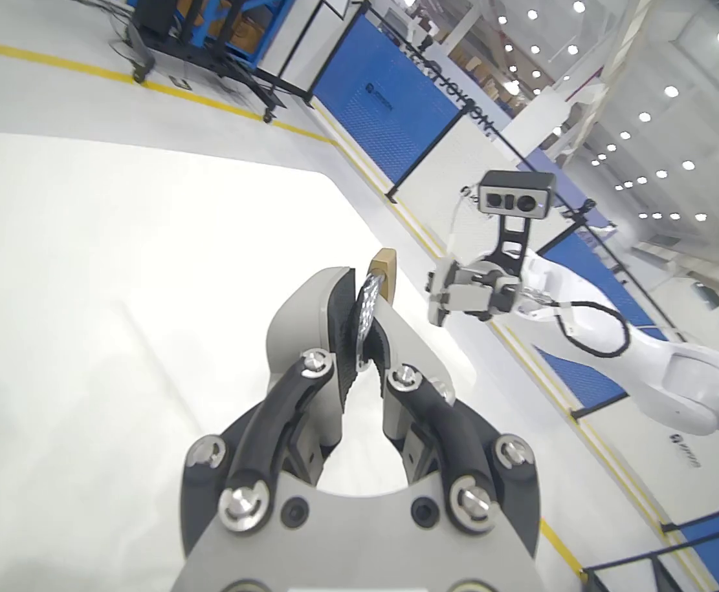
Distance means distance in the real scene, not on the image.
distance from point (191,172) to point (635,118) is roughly 25.0 feet
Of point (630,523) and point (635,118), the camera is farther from point (635,118).
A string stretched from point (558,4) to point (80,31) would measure 22.2 feet.
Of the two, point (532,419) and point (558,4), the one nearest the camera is point (532,419).
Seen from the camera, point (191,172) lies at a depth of 1.4 feet.
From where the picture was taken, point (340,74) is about 10.0 feet away.
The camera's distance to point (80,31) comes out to 5.3 feet.
